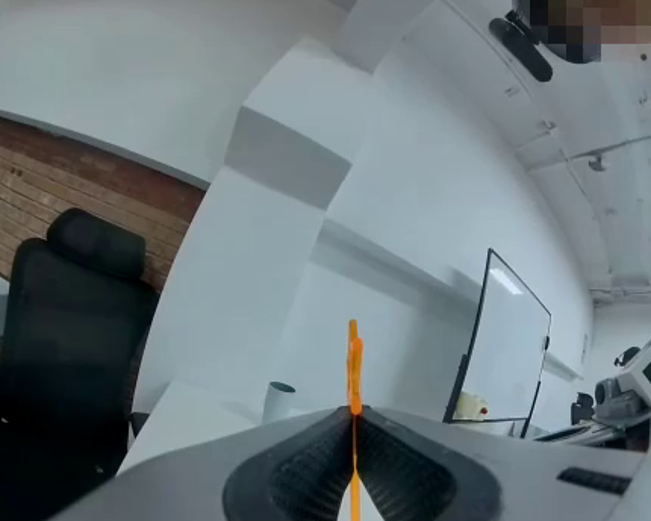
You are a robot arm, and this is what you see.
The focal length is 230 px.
**Need depth of the grey cup near column 279, row 400 from the camera.
1: 2094 mm
2: 4195 mm
3: 1045 mm
4: 521 mm**
4: 521 mm

**Need depth of the surface at column 267, row 356 from the camera.
1: 386 mm
2: 703 mm**
2: 703 mm

**Need depth of the surface at column 477, row 161 from the camera.
1: 3038 mm
2: 2063 mm
3: 1401 mm**
3: 1401 mm

**Need depth of the surface at column 441, row 409 from the camera.
1: 2219 mm
2: 1156 mm
3: 603 mm
4: 314 mm**
2: 1156 mm

